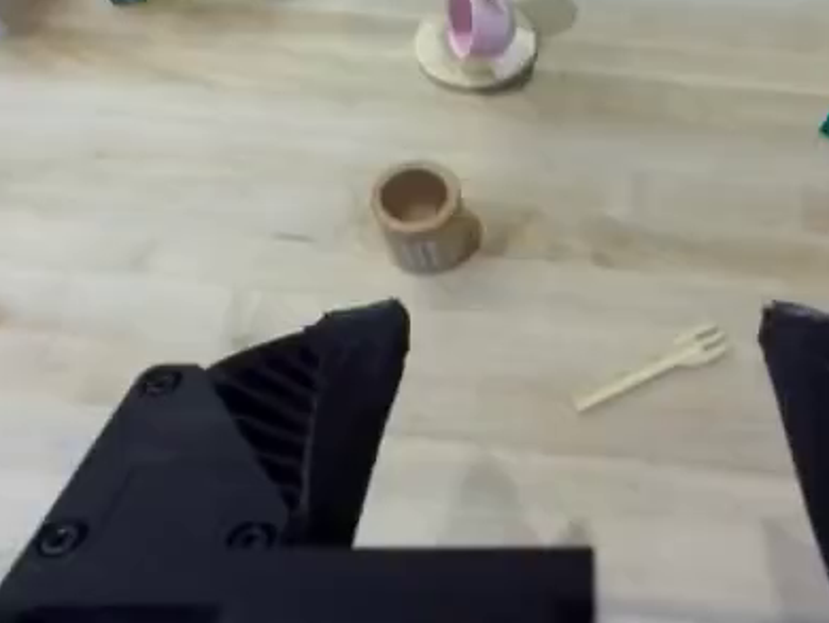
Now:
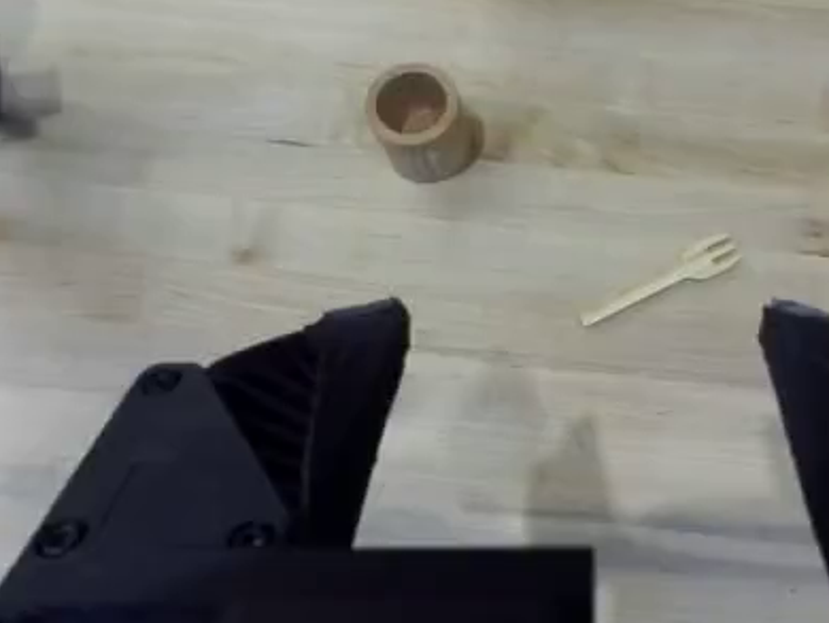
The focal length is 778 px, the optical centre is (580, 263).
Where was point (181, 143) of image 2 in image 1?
[188, 237]
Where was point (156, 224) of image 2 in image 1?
[155, 311]
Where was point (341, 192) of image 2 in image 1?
[340, 283]
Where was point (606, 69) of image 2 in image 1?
[598, 174]
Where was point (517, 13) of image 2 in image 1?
[515, 126]
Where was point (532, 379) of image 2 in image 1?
[524, 465]
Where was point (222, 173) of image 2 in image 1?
[225, 264]
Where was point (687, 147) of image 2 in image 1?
[676, 245]
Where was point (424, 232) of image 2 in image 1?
[420, 321]
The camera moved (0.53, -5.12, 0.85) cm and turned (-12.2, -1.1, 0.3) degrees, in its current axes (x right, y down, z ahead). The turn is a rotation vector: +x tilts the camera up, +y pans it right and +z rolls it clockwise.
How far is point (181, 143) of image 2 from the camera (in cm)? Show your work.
Same point in image 1: (188, 237)
Lens distortion: small
Without the rotation = (188, 237) rotated by (12.2, 1.1, -0.3) degrees = (195, 71)
Disparity in y = 71 - 143 = -72 px
Pixels from centre = 71 - 263 = -192 px
Depth = (focal length * move down - pixels from centre * move ahead) / disparity = (778 * (-5.12) - (-192) * 0.85) / (-72) = (-3983.36 - (-163.2)) / (-72) = -3820.16 / (-72) = 53.1 cm
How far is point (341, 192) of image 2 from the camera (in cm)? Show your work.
Same point in image 1: (340, 283)
Lens distortion: small
Without the rotation = (340, 283) rotated by (12.2, 1.1, -0.3) degrees = (352, 117)
Disparity in y = 117 - 192 = -75 px
Pixels from centre = 117 - 263 = -146 px
Depth = (focal length * move down - pixels from centre * move ahead) / disparity = (778 * (-5.12) - (-146) * 0.85) / (-75) = (-3983.36 - (-124.1)) / (-75) = -3859.26 / (-75) = 51.5 cm
